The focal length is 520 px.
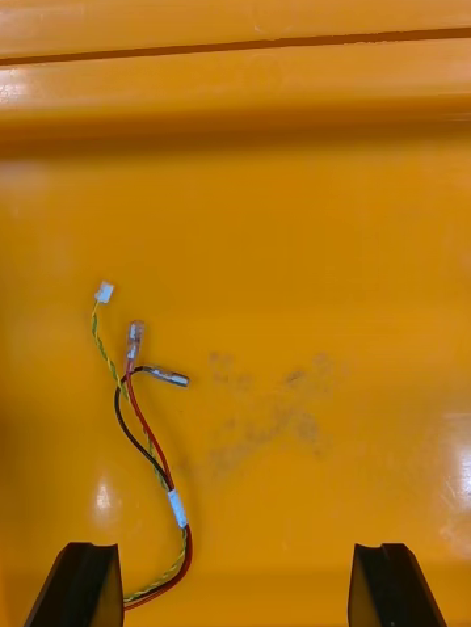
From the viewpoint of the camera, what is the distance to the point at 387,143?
0.209 metres

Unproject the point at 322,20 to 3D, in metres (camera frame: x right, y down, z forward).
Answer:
(0.023, -0.079, 0.137)

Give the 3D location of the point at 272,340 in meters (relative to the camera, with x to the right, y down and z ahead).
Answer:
(0.017, 0.012, 0.237)

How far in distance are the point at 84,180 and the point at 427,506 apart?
22.9 cm

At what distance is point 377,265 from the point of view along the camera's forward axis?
0.225 metres

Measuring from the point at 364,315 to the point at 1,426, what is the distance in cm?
18.2

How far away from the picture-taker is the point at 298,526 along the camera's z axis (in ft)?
0.884

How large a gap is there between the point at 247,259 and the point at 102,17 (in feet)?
0.364

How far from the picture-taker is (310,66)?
0.463 ft

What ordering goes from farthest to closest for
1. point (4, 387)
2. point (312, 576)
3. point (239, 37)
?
point (312, 576) → point (4, 387) → point (239, 37)

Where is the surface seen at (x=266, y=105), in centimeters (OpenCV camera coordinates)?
(0.9, -5.9, 14.7)

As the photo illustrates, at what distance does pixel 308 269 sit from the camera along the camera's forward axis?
22.6 cm

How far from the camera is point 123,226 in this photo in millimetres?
221

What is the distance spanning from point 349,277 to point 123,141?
111mm

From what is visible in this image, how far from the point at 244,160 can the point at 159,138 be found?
3.6cm

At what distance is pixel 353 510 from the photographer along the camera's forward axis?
266mm

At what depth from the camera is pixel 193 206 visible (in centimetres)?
21.8

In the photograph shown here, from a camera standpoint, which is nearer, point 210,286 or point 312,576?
point 210,286

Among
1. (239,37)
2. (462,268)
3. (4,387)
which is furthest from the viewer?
(4,387)

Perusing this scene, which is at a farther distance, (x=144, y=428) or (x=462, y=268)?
(x=144, y=428)

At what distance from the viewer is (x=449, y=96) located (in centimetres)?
14.4

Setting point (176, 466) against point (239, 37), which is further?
point (176, 466)

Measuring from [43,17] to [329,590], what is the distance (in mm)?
293
